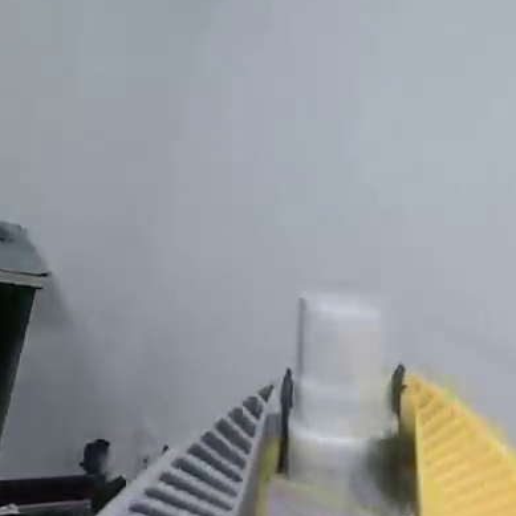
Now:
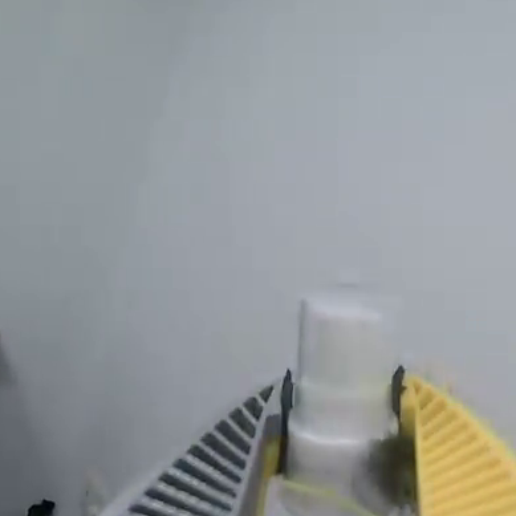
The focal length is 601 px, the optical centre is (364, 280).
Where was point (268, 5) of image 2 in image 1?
out of view
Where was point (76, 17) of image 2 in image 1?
out of view
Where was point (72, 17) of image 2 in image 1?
out of view
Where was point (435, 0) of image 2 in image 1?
out of view
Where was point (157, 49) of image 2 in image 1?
out of view
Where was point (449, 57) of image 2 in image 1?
out of view
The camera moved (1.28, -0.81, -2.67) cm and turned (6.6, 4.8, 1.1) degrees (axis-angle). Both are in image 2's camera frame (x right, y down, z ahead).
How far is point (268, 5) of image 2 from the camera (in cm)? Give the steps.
Match in image 1: out of view, so can't triangulate
Depth ≈ 69.8 cm
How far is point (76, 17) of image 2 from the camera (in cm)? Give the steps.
Match in image 1: out of view, so can't triangulate
Depth ≈ 84.0 cm
